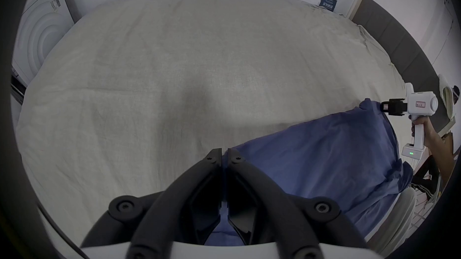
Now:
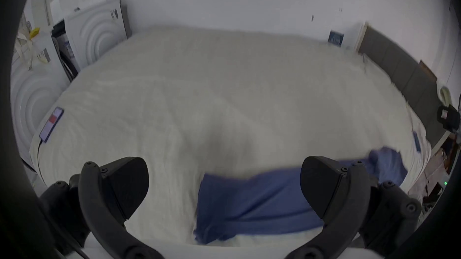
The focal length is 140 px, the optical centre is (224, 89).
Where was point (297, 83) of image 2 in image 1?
[302, 73]
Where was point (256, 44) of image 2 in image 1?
[234, 9]
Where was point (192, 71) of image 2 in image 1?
[133, 71]
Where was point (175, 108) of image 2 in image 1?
[111, 154]
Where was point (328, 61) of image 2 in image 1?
[328, 33]
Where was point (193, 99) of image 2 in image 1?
[134, 133]
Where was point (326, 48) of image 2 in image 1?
[321, 16]
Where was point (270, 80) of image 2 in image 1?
[262, 72]
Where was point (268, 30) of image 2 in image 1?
out of view
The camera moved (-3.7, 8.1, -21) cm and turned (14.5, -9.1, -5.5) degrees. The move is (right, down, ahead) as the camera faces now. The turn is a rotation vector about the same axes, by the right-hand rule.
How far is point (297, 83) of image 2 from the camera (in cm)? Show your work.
In image 1: (302, 73)
Lens distortion: too large to triangulate
Depth by eye ~ 49.2 cm
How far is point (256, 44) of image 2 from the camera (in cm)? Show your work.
In image 1: (234, 9)
Lens distortion: too large to triangulate
Depth by eye ~ 76.7 cm
